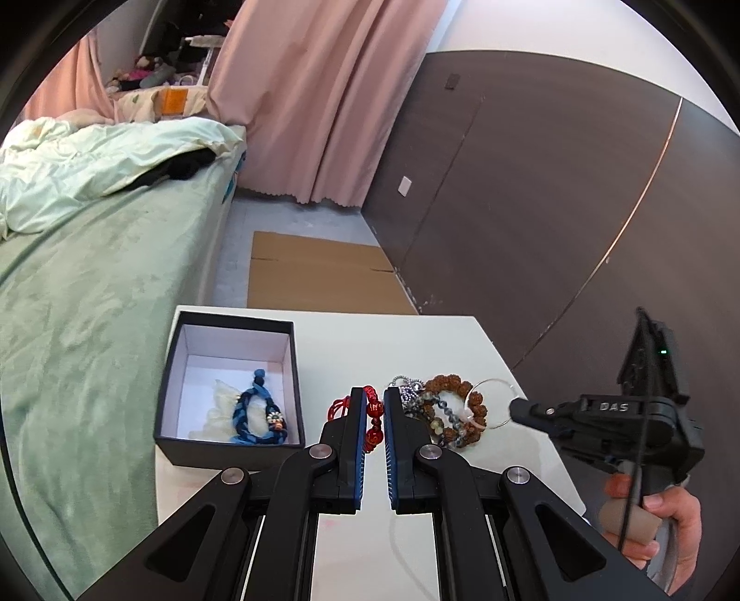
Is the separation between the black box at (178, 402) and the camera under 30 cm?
yes
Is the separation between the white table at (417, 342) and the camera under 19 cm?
no
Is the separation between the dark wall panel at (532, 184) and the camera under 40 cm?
no
